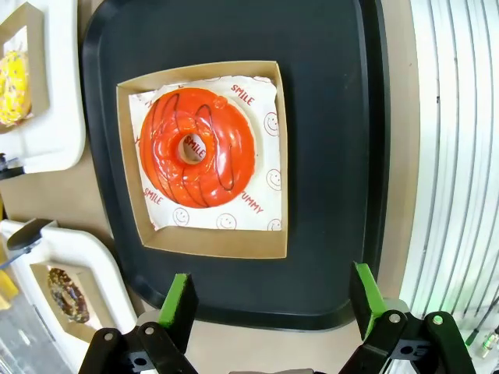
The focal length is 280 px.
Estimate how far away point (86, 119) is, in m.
0.244
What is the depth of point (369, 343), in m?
0.076
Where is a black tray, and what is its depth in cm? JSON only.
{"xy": [326, 43], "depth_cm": 18.9}
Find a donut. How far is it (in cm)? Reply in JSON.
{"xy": [185, 112], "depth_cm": 19.4}
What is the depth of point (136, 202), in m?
0.242
